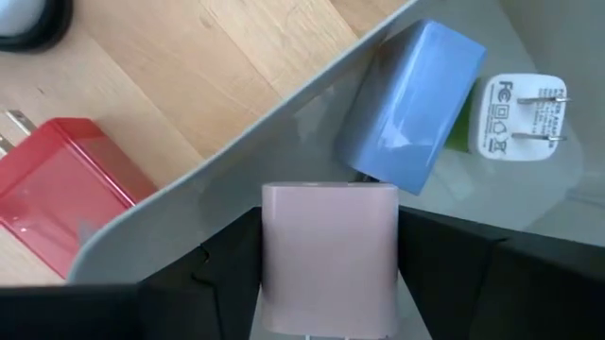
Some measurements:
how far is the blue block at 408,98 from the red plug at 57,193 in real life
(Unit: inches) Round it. Around 5 inches.
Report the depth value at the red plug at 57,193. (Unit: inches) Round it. 5 inches, roughly.
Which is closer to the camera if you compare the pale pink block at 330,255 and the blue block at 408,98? That would be the pale pink block.
